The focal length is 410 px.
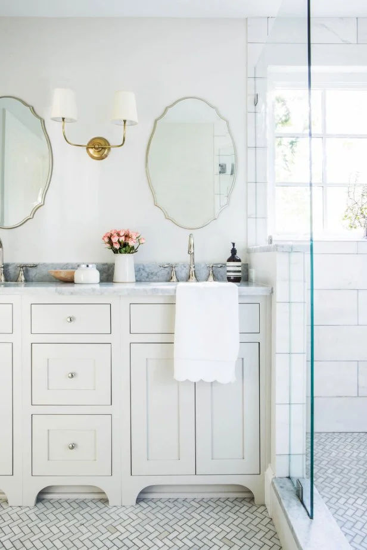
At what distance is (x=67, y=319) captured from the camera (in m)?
1.75

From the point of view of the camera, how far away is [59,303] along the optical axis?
1.76m

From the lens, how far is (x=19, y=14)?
7.57 feet

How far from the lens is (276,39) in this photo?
184cm

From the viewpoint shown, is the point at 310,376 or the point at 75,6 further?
the point at 75,6

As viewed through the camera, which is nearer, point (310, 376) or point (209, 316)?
point (310, 376)

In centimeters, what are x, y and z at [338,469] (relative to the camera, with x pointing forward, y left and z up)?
(189, -71, -90)

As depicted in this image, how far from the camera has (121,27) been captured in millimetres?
2338

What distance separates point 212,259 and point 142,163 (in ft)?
2.26

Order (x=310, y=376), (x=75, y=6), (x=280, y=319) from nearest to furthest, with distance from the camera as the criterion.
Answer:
(x=310, y=376) → (x=280, y=319) → (x=75, y=6)

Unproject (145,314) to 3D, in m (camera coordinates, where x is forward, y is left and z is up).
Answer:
(1.75, 0.16, -0.17)

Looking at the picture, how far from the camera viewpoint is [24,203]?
235 centimetres

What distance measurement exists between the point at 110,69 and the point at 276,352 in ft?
5.96

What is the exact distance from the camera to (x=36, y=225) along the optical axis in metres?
2.36

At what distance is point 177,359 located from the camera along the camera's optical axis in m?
1.67

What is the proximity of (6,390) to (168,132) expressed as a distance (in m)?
1.59

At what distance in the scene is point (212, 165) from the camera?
235cm

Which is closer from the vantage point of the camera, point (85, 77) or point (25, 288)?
point (25, 288)

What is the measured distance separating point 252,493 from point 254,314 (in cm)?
78

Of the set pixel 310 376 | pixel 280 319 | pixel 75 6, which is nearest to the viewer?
pixel 310 376

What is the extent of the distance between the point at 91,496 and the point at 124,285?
0.95 m

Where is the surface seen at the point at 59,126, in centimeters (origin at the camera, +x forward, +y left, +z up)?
(235, 71, 85)

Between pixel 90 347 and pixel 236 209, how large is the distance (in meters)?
1.17
